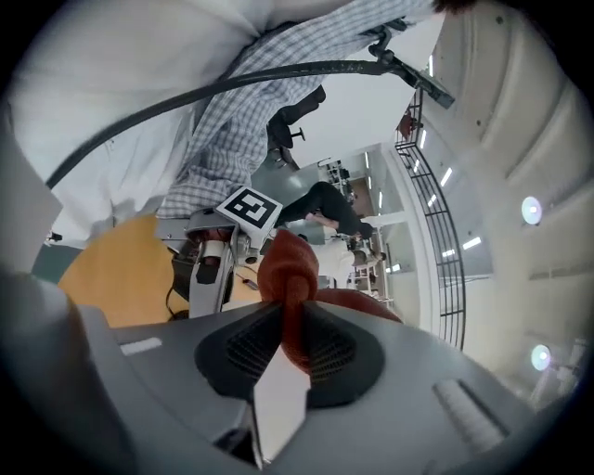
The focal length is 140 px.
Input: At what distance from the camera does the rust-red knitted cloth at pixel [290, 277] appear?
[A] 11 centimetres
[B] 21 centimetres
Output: A
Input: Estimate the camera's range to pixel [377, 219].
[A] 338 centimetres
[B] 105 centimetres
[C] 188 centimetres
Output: A
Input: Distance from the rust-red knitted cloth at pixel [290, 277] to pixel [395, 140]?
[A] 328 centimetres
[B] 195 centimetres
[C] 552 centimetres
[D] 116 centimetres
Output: C
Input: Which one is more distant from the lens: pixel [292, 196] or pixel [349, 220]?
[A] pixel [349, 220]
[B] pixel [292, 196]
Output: B
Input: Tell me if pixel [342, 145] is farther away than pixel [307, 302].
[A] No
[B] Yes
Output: B
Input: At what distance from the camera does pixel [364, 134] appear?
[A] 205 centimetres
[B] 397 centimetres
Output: A
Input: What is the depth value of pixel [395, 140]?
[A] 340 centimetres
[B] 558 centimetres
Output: A
